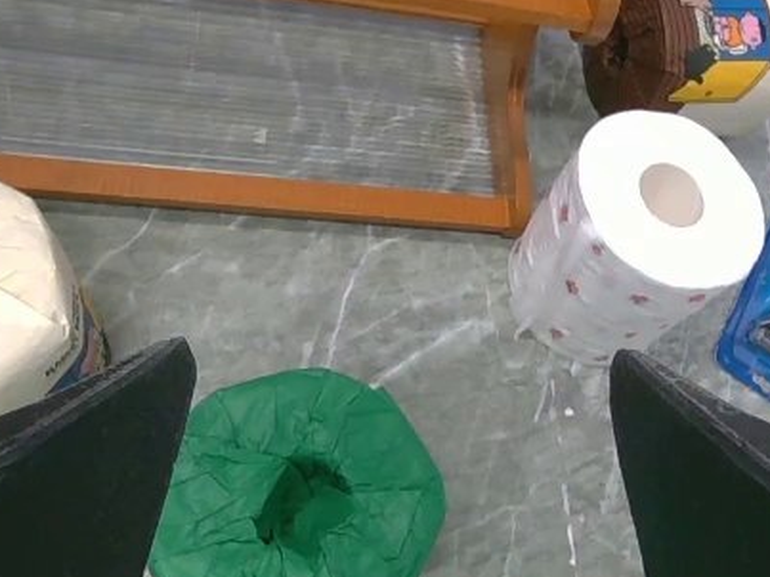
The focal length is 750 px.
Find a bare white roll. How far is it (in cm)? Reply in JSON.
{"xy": [648, 226], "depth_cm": 37.5}
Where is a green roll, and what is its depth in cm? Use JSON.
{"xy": [304, 512], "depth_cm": 28.8}
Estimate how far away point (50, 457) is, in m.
0.10
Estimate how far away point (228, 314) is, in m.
0.42
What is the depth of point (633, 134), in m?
0.40
